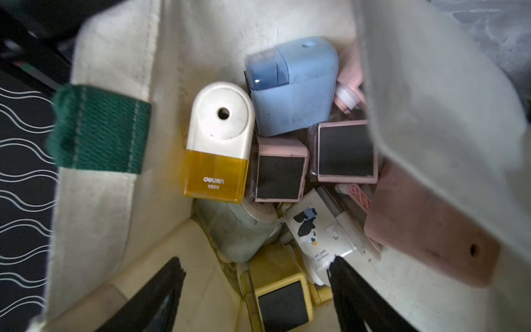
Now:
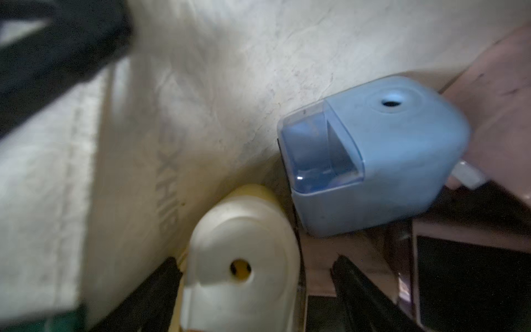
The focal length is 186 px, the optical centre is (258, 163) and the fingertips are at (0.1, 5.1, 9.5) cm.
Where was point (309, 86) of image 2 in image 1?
[264, 35]
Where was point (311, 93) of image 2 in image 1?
[265, 41]
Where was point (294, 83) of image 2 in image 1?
[255, 31]
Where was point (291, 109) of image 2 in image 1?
[253, 51]
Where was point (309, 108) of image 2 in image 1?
[265, 51]
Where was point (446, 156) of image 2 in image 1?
[328, 71]
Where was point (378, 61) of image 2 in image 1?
[303, 25]
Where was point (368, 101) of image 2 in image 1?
[296, 44]
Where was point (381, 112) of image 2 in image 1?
[300, 48]
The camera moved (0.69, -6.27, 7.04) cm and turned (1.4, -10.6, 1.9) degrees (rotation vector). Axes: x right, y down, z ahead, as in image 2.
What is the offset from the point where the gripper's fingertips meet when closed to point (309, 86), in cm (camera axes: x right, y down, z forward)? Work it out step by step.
Same point in image 1: (264, 35)
Lens distortion: small, but non-square pixels can throw off triangulation
Depth by eye ≈ 9.9 cm
Right of the camera ≈ 2.7 cm
Down from the camera ≈ -3.8 cm
Offset = (right, down, depth) - fingertips = (2.7, -3.8, 9.9) - (0.1, 5.1, 9.5) = (2.6, -8.9, 0.4) cm
Would the fingertips close on that exact spot? no
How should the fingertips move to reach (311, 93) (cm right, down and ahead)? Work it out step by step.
Same point in image 1: (265, 41)
Lens distortion: small, but non-square pixels can throw off triangulation
Depth by eye ≈ 10.1 cm
Right of the camera ≈ 2.9 cm
Down from the camera ≈ -3.5 cm
Offset = (right, down, depth) - fingertips = (2.9, -3.5, 10.1) - (0.1, 5.1, 9.5) = (2.8, -8.6, 0.6) cm
Would the fingertips close on that exact spot? no
